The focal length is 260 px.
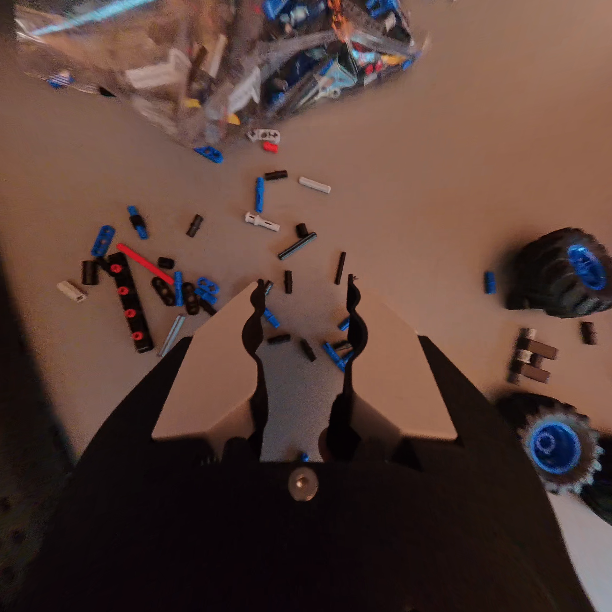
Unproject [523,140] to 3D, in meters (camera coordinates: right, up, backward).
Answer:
(0.165, 0.125, -0.195)

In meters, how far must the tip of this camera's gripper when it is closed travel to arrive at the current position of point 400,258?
0.08

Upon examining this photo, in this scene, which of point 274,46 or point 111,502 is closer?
point 111,502

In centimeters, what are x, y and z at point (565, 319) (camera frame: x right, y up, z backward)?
(18.9, -1.0, -18.6)

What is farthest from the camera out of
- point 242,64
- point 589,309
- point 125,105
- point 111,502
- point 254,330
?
point 125,105

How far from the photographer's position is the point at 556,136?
195 millimetres

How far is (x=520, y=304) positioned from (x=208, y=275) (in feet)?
0.71

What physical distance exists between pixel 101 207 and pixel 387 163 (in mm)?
211

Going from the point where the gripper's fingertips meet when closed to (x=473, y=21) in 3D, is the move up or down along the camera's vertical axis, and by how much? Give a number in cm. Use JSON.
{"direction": "up", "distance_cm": 20.7}

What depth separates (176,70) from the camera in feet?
0.46

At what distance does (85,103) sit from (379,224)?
0.766 ft

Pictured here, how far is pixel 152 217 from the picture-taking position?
18.5cm

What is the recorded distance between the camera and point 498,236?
19.0 cm

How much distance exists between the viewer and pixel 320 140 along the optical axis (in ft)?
0.63

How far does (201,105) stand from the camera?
0.13 metres

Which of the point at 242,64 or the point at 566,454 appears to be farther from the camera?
the point at 566,454

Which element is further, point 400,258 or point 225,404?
point 400,258

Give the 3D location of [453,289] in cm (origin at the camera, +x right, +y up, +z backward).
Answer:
(10.7, 1.2, -18.7)

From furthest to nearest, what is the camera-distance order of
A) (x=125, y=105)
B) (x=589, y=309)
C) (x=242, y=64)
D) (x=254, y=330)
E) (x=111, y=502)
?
(x=125, y=105), (x=589, y=309), (x=242, y=64), (x=254, y=330), (x=111, y=502)

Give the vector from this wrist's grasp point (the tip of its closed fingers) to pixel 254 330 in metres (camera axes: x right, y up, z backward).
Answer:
(-0.021, -0.025, 0.051)

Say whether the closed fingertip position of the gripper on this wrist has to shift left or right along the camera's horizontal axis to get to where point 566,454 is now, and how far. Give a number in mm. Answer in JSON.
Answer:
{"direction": "right", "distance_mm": 161}

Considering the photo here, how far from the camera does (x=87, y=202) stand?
0.18m

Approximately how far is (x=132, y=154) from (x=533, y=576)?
0.874 ft

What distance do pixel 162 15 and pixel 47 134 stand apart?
0.12 m

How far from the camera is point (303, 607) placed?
0.119 ft

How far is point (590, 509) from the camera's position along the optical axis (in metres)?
0.18

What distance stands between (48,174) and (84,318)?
10.8 cm
